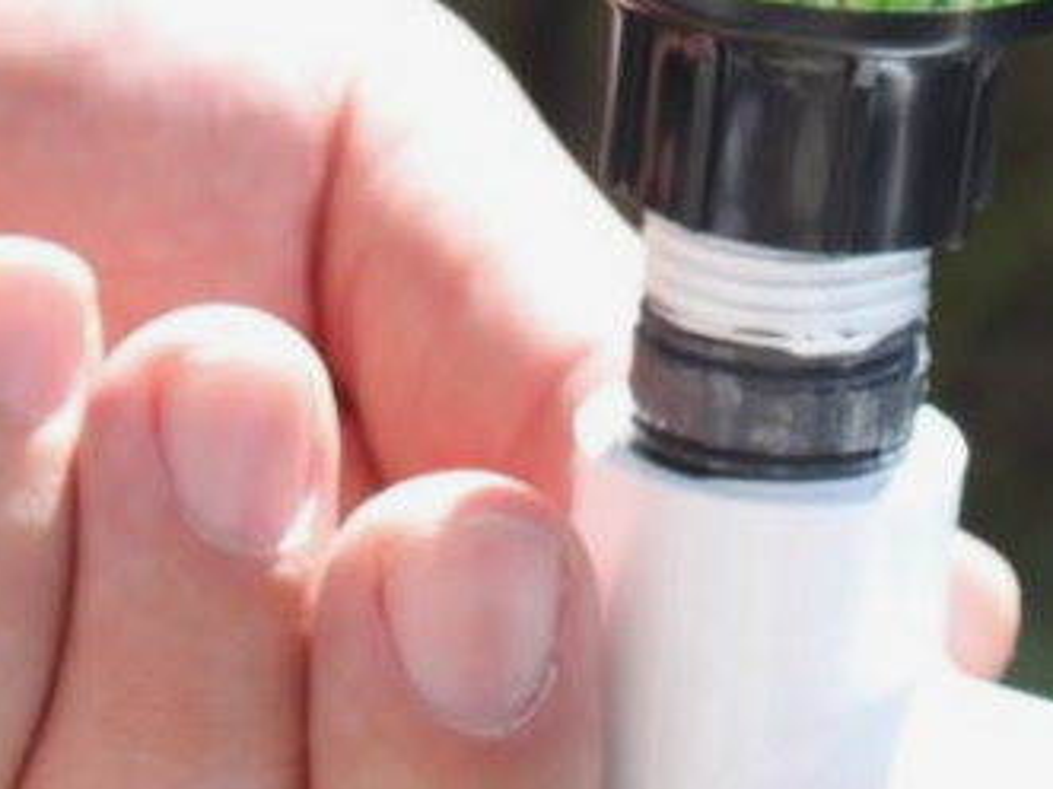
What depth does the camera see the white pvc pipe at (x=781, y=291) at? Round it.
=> Somewhere near 43 centimetres.
